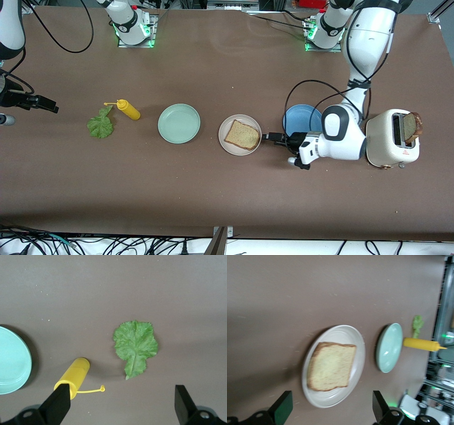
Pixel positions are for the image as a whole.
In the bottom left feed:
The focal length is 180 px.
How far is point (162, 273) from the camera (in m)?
0.461
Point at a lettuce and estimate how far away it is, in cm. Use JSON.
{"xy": [136, 345], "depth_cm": 48.8}
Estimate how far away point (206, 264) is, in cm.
45.8
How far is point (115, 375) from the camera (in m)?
0.514
